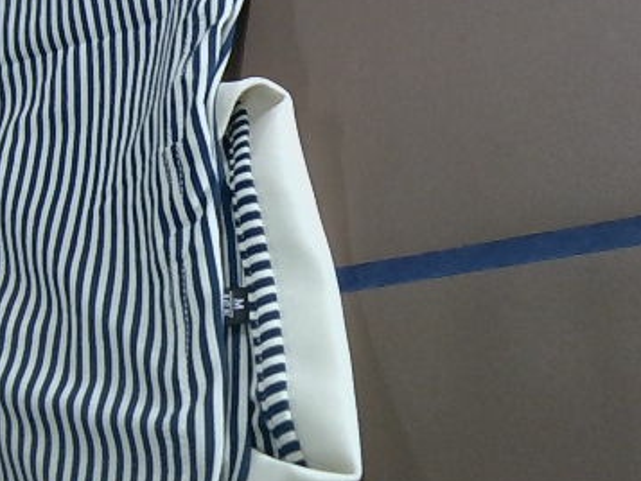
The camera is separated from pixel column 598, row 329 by 23.6 centimetres.
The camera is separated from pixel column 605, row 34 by 26.5 centimetres.
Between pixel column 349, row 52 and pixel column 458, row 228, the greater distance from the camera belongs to pixel column 349, row 52.
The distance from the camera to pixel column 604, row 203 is 24.7 centimetres.
